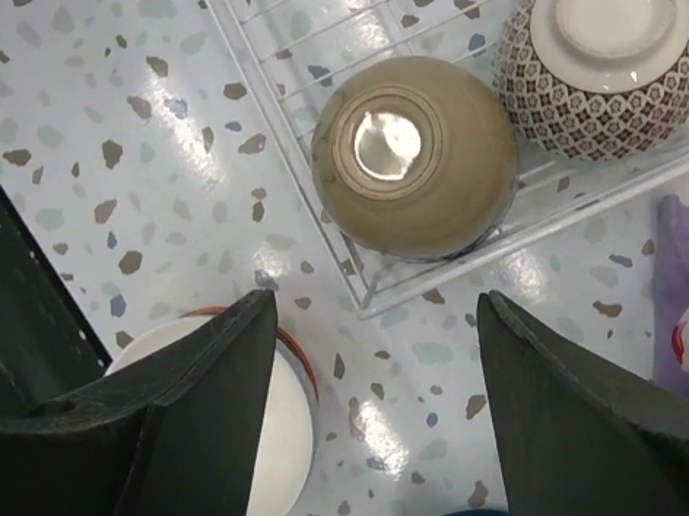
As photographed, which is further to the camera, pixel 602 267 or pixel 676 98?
pixel 602 267

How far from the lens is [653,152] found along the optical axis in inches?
14.47

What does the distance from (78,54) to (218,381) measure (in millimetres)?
385

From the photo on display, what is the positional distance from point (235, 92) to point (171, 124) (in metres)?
0.05

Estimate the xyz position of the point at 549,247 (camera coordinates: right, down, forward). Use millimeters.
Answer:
(138, -7, 380)

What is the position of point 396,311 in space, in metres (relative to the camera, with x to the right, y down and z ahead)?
(0.036, 0.036, 0.394)

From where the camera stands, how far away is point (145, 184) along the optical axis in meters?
0.41

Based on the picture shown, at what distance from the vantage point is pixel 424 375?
1.295 ft

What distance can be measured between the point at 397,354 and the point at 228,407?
29.7 cm

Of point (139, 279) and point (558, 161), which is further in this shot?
point (139, 279)

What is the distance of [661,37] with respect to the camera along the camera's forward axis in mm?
253

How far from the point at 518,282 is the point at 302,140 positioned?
176 mm

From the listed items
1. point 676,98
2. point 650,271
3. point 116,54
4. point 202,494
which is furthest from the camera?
point 116,54

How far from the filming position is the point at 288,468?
0.29 meters

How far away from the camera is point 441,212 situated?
0.903 feet

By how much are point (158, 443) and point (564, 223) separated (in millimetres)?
208

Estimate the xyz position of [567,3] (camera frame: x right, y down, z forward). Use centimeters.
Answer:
(10.6, -12.2, 26.2)

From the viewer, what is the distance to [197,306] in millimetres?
408

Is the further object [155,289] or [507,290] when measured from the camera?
[155,289]

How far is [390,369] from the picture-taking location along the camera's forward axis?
0.40 metres

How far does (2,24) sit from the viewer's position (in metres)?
0.41

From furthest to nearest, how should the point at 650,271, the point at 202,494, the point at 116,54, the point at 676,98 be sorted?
the point at 116,54 > the point at 650,271 > the point at 676,98 > the point at 202,494

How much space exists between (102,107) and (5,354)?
18.8 centimetres
